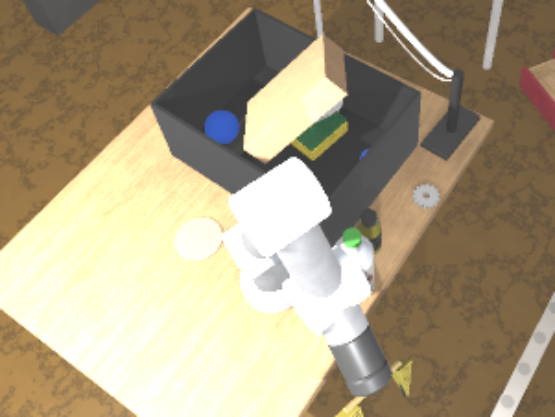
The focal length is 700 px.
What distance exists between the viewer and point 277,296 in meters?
1.23

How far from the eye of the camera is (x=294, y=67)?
1233 millimetres

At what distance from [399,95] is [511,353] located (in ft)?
2.75

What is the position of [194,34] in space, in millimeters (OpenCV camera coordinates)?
(-295, -615, 2464)

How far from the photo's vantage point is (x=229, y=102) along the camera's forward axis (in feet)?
4.92

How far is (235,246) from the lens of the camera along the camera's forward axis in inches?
43.04

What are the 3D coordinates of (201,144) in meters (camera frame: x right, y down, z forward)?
(-0.137, -0.116, 1.285)

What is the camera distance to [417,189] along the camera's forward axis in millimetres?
1328

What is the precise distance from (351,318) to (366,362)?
0.07 m

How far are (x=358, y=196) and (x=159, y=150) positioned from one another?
1.476ft

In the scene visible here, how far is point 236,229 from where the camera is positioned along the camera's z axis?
1.11 metres

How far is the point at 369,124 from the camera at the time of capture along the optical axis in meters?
1.42

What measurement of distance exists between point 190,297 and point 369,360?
16.25 inches

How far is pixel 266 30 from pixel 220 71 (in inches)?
5.05

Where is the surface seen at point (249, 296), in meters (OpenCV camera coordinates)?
(-0.046, 0.149, 1.237)

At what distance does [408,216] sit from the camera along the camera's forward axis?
131.1cm

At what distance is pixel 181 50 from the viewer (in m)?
2.43
